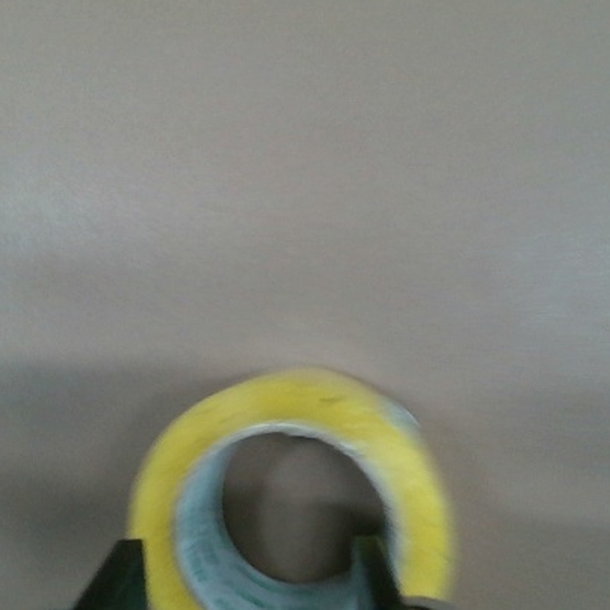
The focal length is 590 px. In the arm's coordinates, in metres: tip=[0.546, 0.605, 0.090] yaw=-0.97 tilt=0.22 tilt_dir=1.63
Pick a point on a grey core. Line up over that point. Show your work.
Grey core: at (255, 565)
Where the gripper would land: (291, 501)
Gap right in the picture ≈ -0.014 m
Gap up in the picture ≈ -0.026 m
Picture right, in the arm's axes = (cos(yaw), sin(yaw)) = (cos(-0.97), sin(-0.97)) = (0.565, -0.825)
Picture up, in the arm's axes = (-sin(yaw), cos(yaw)) = (0.825, 0.565)
Move = gap right × picture right + gap up × picture up = -0.014 × (0.565, -0.825) + (-0.026) × (0.825, 0.565) = (-0.029, -0.003) m
Target = tip + move = (0.546, 0.605) + (-0.029, -0.003) = (0.517, 0.602) m
Distance to move = √((-0.029)² + (-0.003)²) = 0.029 m
Already lined up (within 0.02 m)? 0.029 ≥ 0.02, so no
